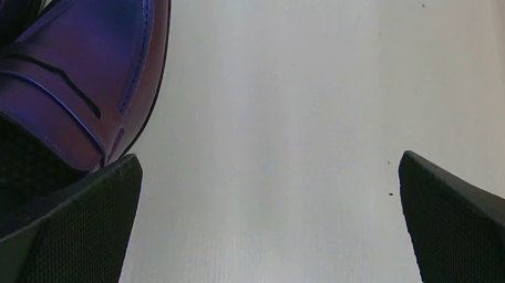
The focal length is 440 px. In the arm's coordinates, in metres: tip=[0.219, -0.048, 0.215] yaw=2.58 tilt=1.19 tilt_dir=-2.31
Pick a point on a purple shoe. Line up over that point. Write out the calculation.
Purple shoe: pixel (63, 101)
Going straight down, the gripper lands at: (161, 199)
Offset right in the image ≈ -0.071 m
Offset up in the image ≈ 0.047 m
Image right, in the arm's axes = (cos(yaw), sin(yaw)) = (cos(2.58), sin(2.58)) = (-0.846, 0.533)
Image up, in the arm's axes = (-sin(yaw), cos(yaw)) = (-0.533, -0.846)
Move = offset right × image right + offset up × image up = -0.071 × (-0.846, 0.533) + 0.047 × (-0.533, -0.846) = (0.035, -0.078) m
Target = tip + move = (0.219, -0.048) + (0.035, -0.078) = (0.254, -0.126) m
Length of the move = √(0.035² + (-0.078)²) = 0.085 m
Lined up to begin with (within 0.02 m)? 0.085 ≥ 0.02, so no
